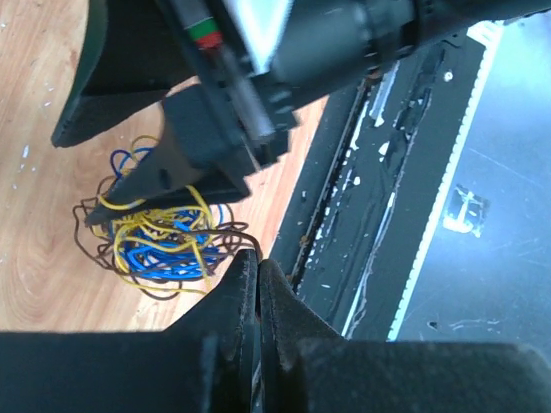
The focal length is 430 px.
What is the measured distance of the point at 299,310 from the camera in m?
0.10

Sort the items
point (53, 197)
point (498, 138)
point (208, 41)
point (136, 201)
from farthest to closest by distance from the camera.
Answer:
point (498, 138), point (53, 197), point (136, 201), point (208, 41)

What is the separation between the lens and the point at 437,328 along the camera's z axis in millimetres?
471

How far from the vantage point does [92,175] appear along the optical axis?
324mm

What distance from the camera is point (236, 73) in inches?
4.85

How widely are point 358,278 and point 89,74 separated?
0.33 m

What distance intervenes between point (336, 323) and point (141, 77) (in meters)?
0.31

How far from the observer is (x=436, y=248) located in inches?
18.21

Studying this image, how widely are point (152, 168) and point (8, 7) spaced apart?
23.1 centimetres

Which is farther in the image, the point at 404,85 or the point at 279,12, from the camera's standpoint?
the point at 404,85

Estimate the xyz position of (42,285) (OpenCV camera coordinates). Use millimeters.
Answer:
(-175, 59, 315)

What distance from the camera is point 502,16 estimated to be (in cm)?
12.5

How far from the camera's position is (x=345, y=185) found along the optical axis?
0.42m

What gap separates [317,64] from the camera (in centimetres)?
14.8

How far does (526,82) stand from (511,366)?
0.56m

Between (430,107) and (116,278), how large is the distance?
1.126 ft

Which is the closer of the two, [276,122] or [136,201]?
[276,122]

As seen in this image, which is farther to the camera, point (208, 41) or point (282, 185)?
point (282, 185)

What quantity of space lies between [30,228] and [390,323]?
34.3cm

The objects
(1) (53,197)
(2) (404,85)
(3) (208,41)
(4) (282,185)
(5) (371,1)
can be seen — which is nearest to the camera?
(3) (208,41)

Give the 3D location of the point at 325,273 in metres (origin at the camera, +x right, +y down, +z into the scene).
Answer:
(0.047, 0.064, 0.414)

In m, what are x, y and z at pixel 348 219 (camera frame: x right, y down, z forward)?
(0.070, 0.013, 0.420)

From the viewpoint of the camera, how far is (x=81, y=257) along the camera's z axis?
0.33m
